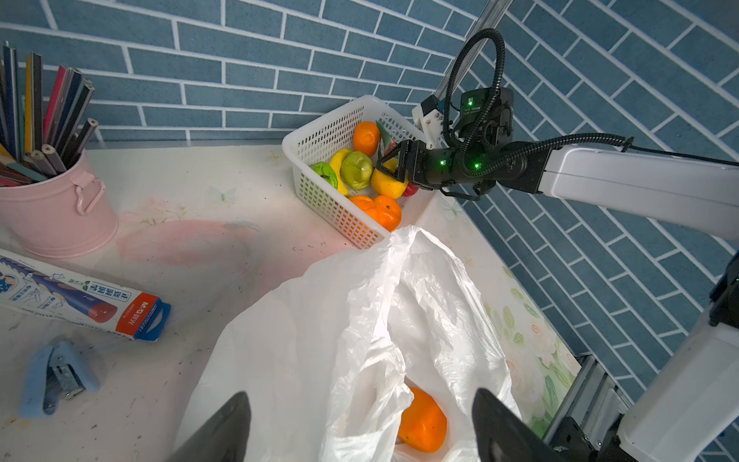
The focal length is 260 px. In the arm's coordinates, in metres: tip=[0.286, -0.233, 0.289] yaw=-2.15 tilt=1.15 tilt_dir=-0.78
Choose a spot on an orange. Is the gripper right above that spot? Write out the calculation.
Orange: pixel (422, 432)
Going straight down, the gripper lands at: (262, 436)
Offset right in the image ≈ 0.181 m
Offset up in the image ≈ 0.004 m
Image right, in the arm's axes = (cos(yaw), sin(yaw)) = (cos(-2.15), sin(-2.15)) = (-0.547, -0.837)
Image up, in the arm's axes = (-sin(yaw), cos(yaw)) = (0.837, -0.547)
Move = offset right × image right + offset up × image up = 0.181 × (-0.547, -0.837) + 0.004 × (0.837, -0.547) = (-0.096, -0.154) m
Goal = tip + move = (0.286, -0.233) + (-0.096, -0.154) = (0.190, -0.387) m
Distance to move = √((-0.096)² + (-0.154)²) = 0.181 m
Lined up (within 0.02 m)? 0.181 ≥ 0.02, so no
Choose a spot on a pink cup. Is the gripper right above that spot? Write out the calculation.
Pink cup: pixel (57, 214)
Going straight down, the gripper lands at: (262, 436)
Offset right in the image ≈ -0.253 m
Offset up in the image ≈ 0.174 m
Image right, in the arm's axes = (cos(yaw), sin(yaw)) = (cos(-2.15), sin(-2.15)) = (-0.547, -0.837)
Image up, in the arm's axes = (-sin(yaw), cos(yaw)) = (0.837, -0.547)
Move = offset right × image right + offset up × image up = -0.253 × (-0.547, -0.837) + 0.174 × (0.837, -0.547) = (0.284, 0.117) m
Goal = tip + move = (0.286, -0.233) + (0.284, 0.117) = (0.570, -0.116) m
Distance to move = √(0.284² + 0.117²) = 0.307 m
Lined up (within 0.02 m)? 0.307 ≥ 0.02, so no
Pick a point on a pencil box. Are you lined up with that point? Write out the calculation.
Pencil box: pixel (121, 318)
Going straight down, the gripper lands at: (262, 436)
Offset right in the image ≈ -0.179 m
Offset up in the image ≈ 0.102 m
Image right, in the arm's axes = (cos(yaw), sin(yaw)) = (cos(-2.15), sin(-2.15)) = (-0.547, -0.837)
Image up, in the arm's axes = (-sin(yaw), cos(yaw)) = (0.837, -0.547)
Move = offset right × image right + offset up × image up = -0.179 × (-0.547, -0.837) + 0.102 × (0.837, -0.547) = (0.183, 0.094) m
Goal = tip + move = (0.286, -0.233) + (0.183, 0.094) = (0.469, -0.139) m
Distance to move = √(0.183² + 0.094²) = 0.206 m
Lined up (within 0.02 m)? 0.206 ≥ 0.02, so no
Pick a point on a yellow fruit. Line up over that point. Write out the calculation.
Yellow fruit: pixel (386, 185)
Going straight down, the gripper lands at: (262, 436)
Offset right in the image ≈ 0.138 m
Offset up in the image ≈ 0.371 m
Image right, in the arm's axes = (cos(yaw), sin(yaw)) = (cos(-2.15), sin(-2.15)) = (-0.547, -0.837)
Image up, in the arm's axes = (-sin(yaw), cos(yaw)) = (0.837, -0.547)
Move = offset right × image right + offset up × image up = 0.138 × (-0.547, -0.837) + 0.371 × (0.837, -0.547) = (0.235, -0.318) m
Goal = tip + move = (0.286, -0.233) + (0.235, -0.318) = (0.521, -0.551) m
Distance to move = √(0.235² + (-0.318)²) = 0.395 m
Lined up before moving (within 0.02 m)? 0.395 ≥ 0.02, so no
